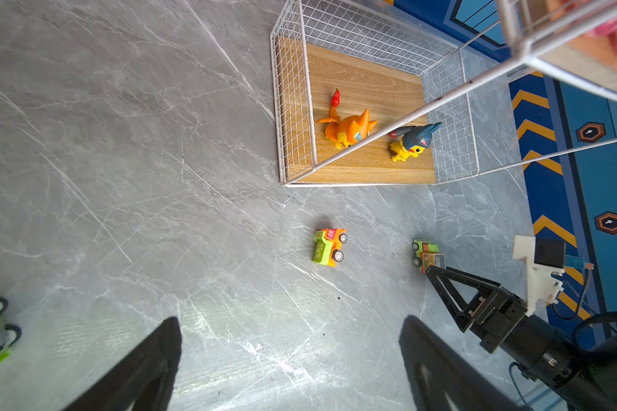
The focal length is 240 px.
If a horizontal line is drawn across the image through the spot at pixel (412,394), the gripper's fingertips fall above it.
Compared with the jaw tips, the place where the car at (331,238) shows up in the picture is higher.
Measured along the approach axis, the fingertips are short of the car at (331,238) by 18.0 centimeters.
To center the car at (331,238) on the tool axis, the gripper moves 5.0 centimeters to the right and 9.1 centimeters down.
